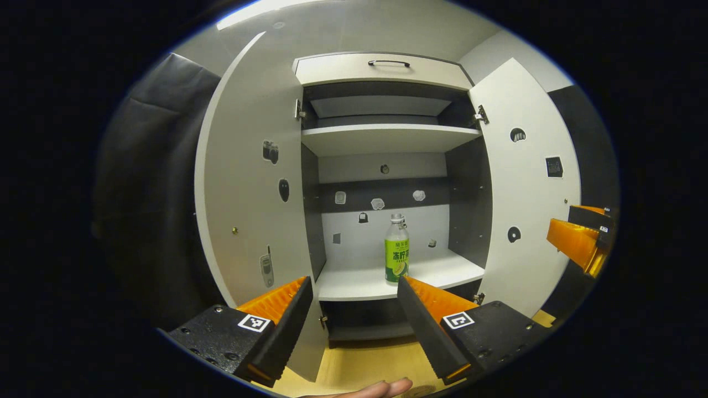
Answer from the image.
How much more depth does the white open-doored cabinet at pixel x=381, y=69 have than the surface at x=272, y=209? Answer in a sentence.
From the viewpoint, the white open-doored cabinet at pixel x=381, y=69 is farther than the surface at x=272, y=209 by approximately 4.1 inches.
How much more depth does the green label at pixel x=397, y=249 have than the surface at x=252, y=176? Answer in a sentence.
From the viewpoint, the green label at pixel x=397, y=249 is farther than the surface at x=252, y=176 by approximately 8.6 inches.
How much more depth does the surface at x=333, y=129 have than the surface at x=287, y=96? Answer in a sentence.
From the viewpoint, the surface at x=333, y=129 is farther than the surface at x=287, y=96 by approximately 4.4 inches.
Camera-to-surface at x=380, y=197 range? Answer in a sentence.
The range from the camera to the surface at x=380, y=197 is 24.8 inches.
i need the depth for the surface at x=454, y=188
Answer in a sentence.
The surface at x=454, y=188 lies at roughly 22.7 inches from the camera.
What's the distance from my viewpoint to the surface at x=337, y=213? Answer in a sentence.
Along the camera's viewing axis, the surface at x=337, y=213 is 24.8 inches out.
